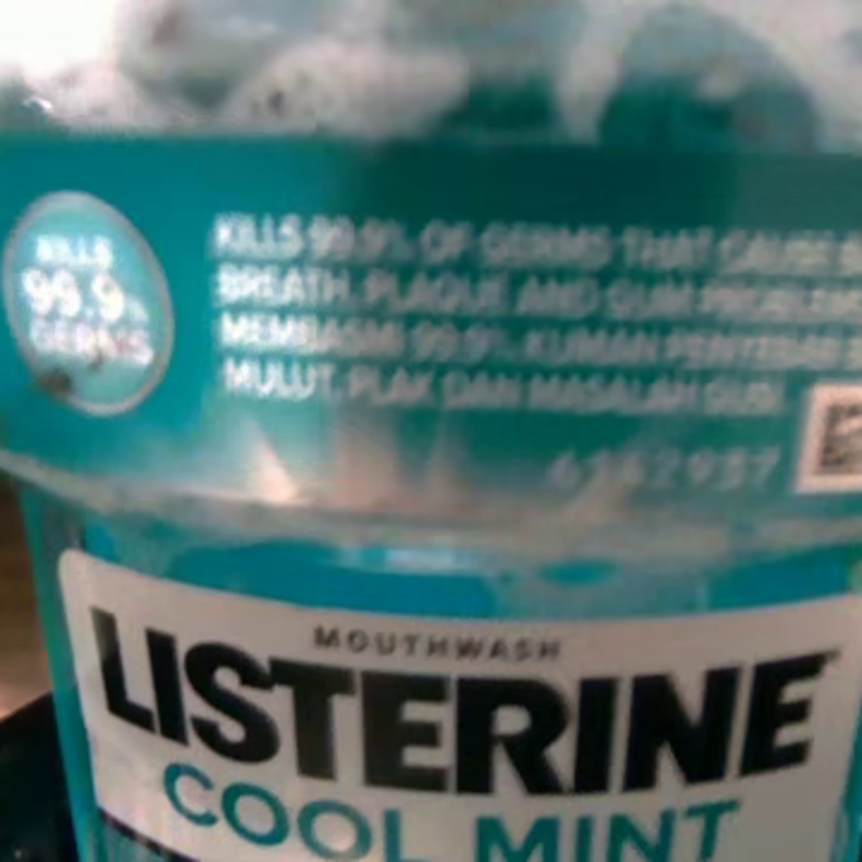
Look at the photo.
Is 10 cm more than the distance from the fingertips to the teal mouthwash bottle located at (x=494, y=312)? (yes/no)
yes

